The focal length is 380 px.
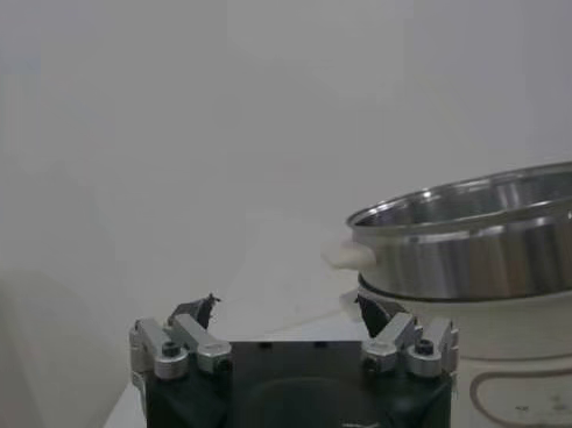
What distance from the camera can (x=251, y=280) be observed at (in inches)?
28.67

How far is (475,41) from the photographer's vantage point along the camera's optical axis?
758 mm

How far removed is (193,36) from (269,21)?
13.8 cm

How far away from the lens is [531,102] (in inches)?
30.99

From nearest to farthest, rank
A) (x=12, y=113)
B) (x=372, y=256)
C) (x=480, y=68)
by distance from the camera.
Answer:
(x=372, y=256)
(x=12, y=113)
(x=480, y=68)

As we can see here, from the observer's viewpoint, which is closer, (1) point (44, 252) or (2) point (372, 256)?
(2) point (372, 256)

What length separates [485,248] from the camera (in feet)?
1.04

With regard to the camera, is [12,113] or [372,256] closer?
[372,256]

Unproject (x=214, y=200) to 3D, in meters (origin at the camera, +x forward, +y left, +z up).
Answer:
(0.699, 0.131, 0.024)

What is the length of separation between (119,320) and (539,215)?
666 millimetres

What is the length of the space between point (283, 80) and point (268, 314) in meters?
0.44

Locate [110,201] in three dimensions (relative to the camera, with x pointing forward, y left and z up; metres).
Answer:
(0.665, 0.314, 0.022)

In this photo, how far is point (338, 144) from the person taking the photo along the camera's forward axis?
2.399 feet

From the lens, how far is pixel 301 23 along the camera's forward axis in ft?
2.29

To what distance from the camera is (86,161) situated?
651 millimetres

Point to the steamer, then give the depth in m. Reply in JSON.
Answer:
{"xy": [509, 228], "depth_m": 0.309}

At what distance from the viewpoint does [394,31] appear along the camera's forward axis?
2.396ft

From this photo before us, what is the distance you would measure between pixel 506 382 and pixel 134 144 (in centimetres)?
62.2
